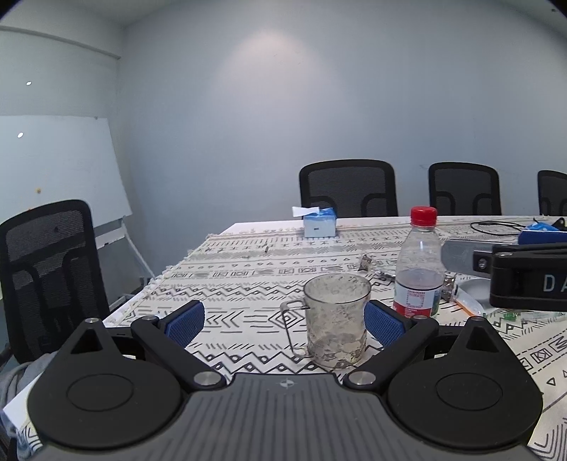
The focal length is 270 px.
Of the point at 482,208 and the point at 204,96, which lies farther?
the point at 204,96

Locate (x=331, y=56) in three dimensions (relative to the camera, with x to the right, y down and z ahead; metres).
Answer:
(0.315, -1.327, 1.493)

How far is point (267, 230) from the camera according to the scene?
0.947m

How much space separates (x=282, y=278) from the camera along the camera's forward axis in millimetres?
545

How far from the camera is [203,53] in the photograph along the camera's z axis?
159.5cm

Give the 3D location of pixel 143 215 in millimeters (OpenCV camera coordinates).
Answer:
(-1223, -249, 1991)

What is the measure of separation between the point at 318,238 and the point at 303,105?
124.8cm

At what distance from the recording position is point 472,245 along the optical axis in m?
0.116

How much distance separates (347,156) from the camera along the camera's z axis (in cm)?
168.1

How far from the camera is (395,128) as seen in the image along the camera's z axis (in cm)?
156.6

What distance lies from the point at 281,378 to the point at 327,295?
23.8 centimetres

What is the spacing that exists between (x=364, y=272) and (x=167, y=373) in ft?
1.677

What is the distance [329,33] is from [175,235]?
197.1cm

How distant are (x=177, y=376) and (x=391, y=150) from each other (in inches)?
72.93

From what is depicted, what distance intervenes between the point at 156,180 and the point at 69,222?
4.746 feet

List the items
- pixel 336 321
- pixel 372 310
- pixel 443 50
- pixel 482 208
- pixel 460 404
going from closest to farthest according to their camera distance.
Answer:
pixel 460 404, pixel 372 310, pixel 336 321, pixel 482 208, pixel 443 50

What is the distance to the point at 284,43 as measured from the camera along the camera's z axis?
4.950ft

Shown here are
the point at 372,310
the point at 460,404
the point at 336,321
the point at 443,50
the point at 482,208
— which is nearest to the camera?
the point at 460,404

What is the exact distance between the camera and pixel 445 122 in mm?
1467

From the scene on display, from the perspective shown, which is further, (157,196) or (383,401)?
(157,196)

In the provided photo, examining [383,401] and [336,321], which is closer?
[383,401]

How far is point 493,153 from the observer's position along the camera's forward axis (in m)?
1.431

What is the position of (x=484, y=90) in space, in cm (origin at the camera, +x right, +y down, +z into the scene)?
(149.0, -116.5, 129.5)
